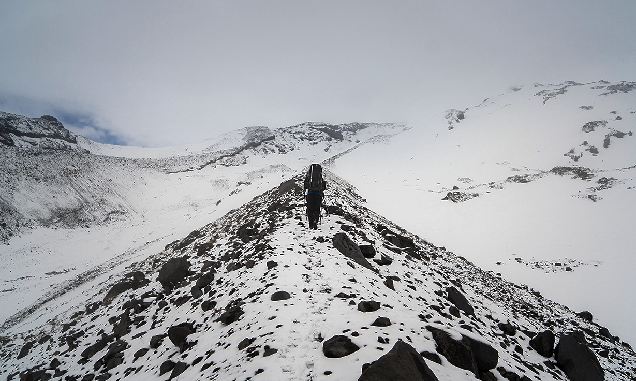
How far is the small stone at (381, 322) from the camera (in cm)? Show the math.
Edges: (372, 323), (391, 323)
Physical span ≈ 37.4 cm
Apparent span = 391 - 372 = 19 px
Focal length ≈ 230 px
Distance = focal length × physical span / apparent span = 230 × 37.4 / 19 = 452.7 cm
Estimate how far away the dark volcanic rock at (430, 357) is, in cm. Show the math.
Edges: (420, 352), (441, 361)
Physical span ≈ 38.6 cm
Apparent span = √((441 - 420)² + (361 - 352)²) = 23 px
Distance = focal length × physical span / apparent span = 230 × 38.6 / 23 = 386.0 cm
